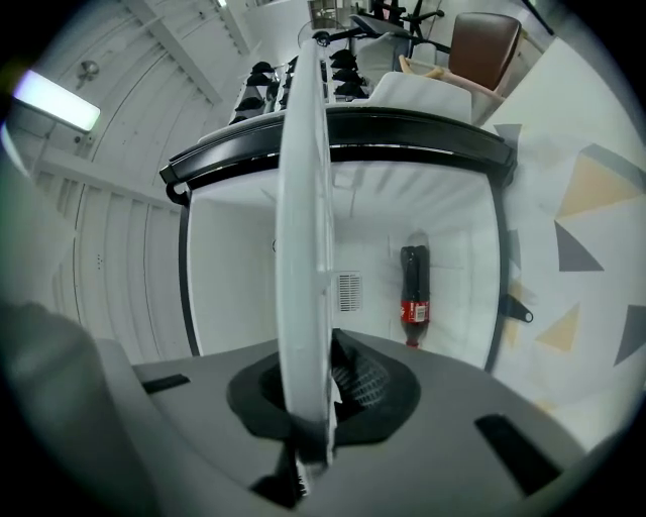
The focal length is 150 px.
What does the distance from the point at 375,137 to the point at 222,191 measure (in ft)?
0.617

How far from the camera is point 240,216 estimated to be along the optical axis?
246 millimetres

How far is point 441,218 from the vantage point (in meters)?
0.228

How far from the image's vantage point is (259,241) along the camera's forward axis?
0.328 m

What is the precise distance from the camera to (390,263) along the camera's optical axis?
0.337m

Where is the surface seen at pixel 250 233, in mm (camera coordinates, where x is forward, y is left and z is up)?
(293, 155, 50)

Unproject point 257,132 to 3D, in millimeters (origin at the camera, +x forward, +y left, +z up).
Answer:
(118, 67, 123)

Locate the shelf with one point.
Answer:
(302,233)

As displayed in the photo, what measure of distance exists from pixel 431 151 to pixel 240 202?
0.830 ft

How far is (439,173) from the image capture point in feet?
0.459

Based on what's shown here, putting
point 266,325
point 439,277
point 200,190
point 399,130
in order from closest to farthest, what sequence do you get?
point 399,130 → point 200,190 → point 439,277 → point 266,325

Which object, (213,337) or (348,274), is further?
(348,274)

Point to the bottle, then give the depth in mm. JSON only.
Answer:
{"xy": [414, 285], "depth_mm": 284}

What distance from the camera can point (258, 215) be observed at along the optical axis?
0.260 m

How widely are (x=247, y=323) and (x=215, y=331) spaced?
8.1cm

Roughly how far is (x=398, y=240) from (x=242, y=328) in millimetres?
375

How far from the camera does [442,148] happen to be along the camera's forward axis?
0.383 ft

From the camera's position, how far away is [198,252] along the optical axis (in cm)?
17.6

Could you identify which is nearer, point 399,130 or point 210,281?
point 399,130
